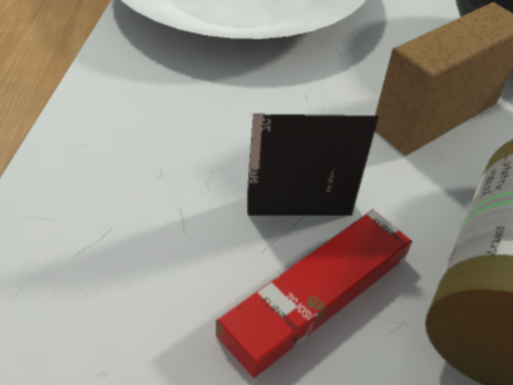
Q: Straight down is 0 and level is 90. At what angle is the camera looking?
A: 42°
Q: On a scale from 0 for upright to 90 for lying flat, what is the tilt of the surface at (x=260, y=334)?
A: 90°
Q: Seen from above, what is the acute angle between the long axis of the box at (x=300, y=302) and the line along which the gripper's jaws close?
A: 41°
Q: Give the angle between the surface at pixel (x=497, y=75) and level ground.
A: 90°
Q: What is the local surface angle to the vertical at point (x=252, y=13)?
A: 90°
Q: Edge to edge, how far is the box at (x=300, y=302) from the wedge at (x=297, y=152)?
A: 1 centimeter
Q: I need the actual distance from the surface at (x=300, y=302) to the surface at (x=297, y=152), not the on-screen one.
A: 6 centimeters
